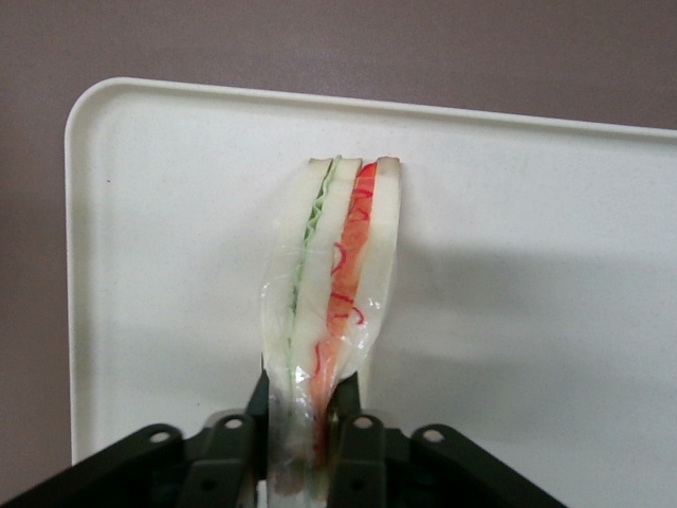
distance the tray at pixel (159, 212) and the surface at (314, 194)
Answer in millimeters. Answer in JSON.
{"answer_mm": 97}
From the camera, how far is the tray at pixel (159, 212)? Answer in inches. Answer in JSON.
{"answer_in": 8.7}
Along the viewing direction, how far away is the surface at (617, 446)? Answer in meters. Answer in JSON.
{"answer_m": 0.220}
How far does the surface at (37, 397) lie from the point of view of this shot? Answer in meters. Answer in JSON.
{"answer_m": 0.254}
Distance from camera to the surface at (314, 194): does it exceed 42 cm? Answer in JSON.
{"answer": false}
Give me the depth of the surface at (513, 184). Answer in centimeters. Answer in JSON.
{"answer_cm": 20.1}
